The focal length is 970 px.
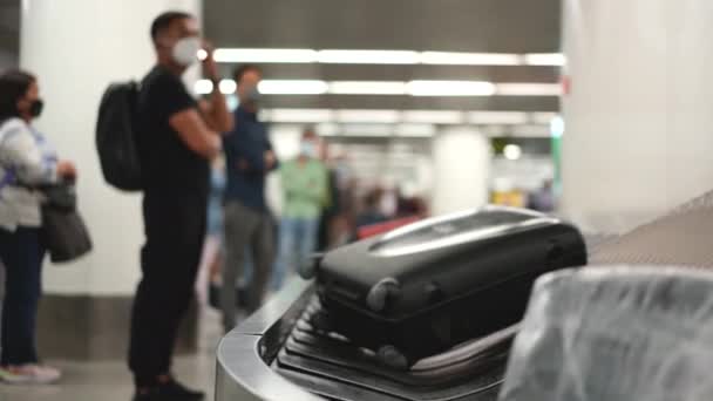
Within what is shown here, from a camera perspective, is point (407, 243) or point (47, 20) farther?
point (47, 20)

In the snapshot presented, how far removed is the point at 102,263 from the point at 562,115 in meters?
2.65

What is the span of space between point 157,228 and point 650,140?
1.88 meters

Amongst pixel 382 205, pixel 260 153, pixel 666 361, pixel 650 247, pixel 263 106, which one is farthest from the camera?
pixel 263 106

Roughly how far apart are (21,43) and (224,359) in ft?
12.0

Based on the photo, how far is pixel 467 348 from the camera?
2305 mm

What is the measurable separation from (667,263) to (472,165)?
26.2 m

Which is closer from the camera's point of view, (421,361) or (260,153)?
(421,361)

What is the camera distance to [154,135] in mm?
3705

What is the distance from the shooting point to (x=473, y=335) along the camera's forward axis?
223cm

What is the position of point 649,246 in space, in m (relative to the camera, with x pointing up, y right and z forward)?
(-0.10, 0.63, 2.07)

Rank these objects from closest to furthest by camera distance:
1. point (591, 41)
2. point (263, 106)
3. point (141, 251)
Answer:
point (141, 251)
point (591, 41)
point (263, 106)

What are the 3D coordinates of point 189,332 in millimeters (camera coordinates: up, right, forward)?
(-718, -910, 5285)

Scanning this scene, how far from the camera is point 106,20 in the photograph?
16.7 feet

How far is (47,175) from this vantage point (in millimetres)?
4195

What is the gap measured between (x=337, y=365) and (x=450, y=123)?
25.7 metres

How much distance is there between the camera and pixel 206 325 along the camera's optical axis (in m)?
7.05

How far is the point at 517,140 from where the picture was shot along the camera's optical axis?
33750 mm

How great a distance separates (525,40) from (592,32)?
9759 mm

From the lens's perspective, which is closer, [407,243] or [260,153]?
[407,243]

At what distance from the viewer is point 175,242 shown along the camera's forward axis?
3.66 m

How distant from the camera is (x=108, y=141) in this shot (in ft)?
11.9

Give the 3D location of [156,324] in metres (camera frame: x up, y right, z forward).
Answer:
(-0.47, -0.76, 3.69)
